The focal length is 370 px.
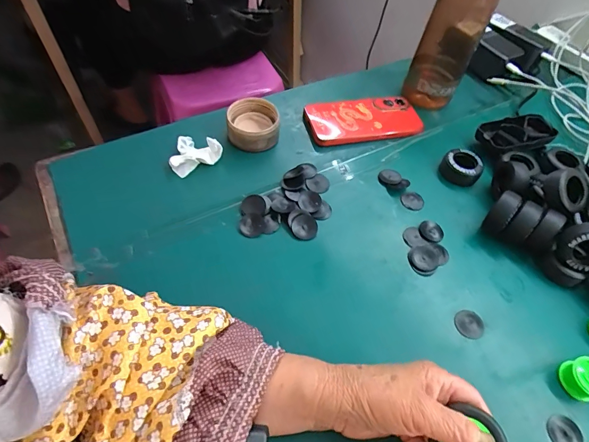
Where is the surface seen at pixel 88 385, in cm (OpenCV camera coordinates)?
(-13.5, 10.8, 24.5)

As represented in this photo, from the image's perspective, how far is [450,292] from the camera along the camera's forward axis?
388 mm

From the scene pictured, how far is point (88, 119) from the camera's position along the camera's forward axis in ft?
4.413

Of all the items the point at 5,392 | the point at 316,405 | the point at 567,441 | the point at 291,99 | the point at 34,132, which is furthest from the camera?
the point at 34,132

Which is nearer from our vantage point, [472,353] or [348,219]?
[472,353]

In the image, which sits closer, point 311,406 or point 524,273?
point 311,406

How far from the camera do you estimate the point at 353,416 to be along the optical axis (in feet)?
0.861

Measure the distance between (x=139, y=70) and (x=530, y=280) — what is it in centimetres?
105.4

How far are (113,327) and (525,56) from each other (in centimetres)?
72.3

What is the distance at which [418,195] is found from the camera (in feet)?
1.503

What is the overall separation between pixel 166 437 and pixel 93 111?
54.35 inches

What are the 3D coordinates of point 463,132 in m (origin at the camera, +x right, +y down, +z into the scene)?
(0.247, -0.129, 0.546)

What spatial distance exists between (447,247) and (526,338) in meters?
0.115

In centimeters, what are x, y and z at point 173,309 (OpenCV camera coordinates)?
(-9.4, 6.9, 29.1)

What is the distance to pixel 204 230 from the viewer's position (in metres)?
0.402

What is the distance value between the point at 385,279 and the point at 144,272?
24.3cm

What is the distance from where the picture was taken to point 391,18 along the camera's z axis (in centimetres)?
110.7

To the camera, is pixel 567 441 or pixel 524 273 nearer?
pixel 567 441

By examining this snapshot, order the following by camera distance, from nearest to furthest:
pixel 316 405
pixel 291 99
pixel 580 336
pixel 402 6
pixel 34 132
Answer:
pixel 316 405 → pixel 580 336 → pixel 291 99 → pixel 402 6 → pixel 34 132

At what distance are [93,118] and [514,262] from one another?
1.443 m

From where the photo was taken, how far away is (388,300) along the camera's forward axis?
0.371 m

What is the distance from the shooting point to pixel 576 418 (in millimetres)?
327

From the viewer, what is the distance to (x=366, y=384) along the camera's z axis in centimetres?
26.2
